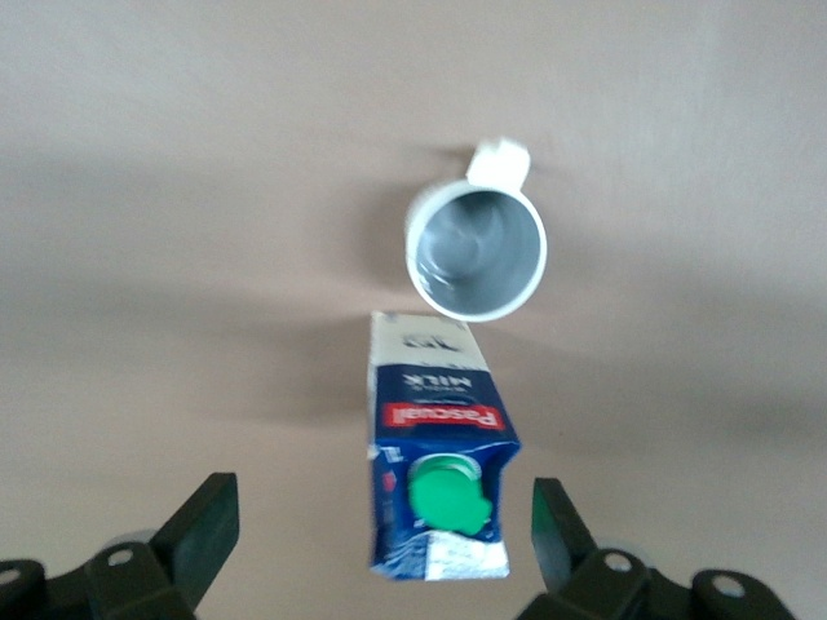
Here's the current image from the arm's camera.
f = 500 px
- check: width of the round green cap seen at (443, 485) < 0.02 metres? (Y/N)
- N
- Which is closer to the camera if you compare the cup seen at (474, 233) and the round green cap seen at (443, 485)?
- the round green cap
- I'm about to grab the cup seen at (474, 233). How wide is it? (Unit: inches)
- 3.2 inches
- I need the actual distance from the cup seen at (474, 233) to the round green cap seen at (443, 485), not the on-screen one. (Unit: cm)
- 22.0 centimetres
